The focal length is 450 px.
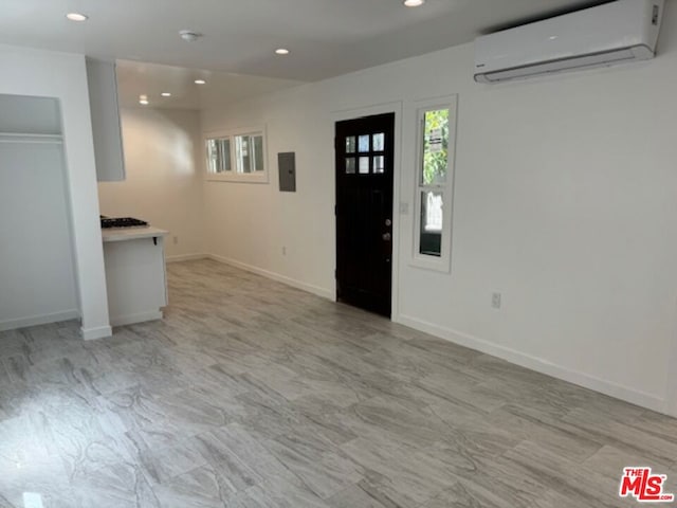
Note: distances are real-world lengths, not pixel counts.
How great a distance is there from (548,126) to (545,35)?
0.61 m

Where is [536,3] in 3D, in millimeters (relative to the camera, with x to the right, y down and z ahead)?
(1203, -1517, 2754)

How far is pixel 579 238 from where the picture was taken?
3.16 m

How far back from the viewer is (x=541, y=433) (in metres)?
2.65

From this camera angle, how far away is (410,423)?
2.77 metres

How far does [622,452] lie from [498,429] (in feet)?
2.09

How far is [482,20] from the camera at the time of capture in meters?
3.06

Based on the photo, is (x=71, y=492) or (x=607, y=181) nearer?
(x=71, y=492)

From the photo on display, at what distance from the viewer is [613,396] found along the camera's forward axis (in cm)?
308

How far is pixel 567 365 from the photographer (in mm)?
3312

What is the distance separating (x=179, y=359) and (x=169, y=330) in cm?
78

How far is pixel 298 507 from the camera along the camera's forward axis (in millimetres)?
2076

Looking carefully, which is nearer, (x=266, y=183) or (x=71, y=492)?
(x=71, y=492)

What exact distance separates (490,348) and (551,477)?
158 cm

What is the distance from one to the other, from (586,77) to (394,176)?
73.4 inches

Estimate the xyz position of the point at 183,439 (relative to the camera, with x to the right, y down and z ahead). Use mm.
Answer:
(-892, 1069, 2615)

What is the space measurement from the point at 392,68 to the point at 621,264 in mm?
2624

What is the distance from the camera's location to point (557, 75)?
123 inches

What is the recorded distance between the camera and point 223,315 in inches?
194

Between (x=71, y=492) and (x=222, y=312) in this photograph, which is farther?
(x=222, y=312)

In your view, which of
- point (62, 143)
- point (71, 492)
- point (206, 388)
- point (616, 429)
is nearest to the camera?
point (71, 492)

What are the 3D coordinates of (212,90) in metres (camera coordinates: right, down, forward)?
(-1.65, -2.14, 5.94)

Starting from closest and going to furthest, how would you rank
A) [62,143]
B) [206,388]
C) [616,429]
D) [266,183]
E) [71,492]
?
1. [71,492]
2. [616,429]
3. [206,388]
4. [62,143]
5. [266,183]
